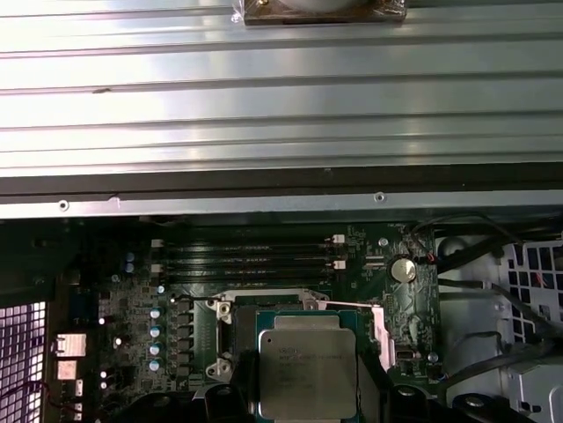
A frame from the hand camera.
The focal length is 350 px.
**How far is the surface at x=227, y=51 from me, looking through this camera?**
Estimated at 0.340 m.

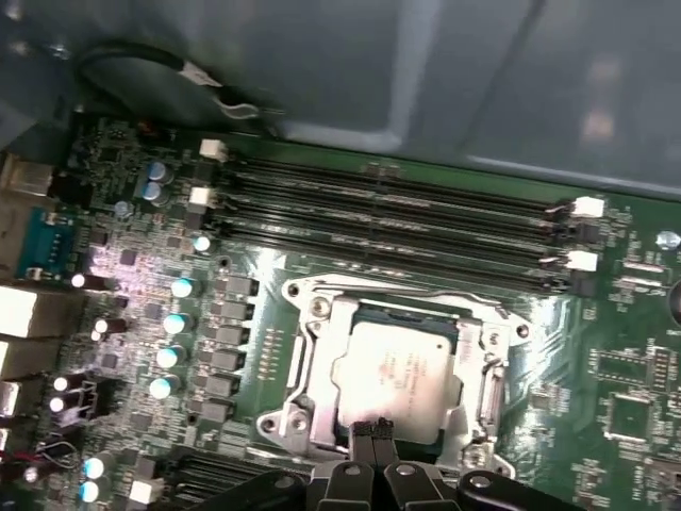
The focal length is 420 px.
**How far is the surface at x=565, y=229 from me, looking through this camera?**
Estimated at 0.161 m.

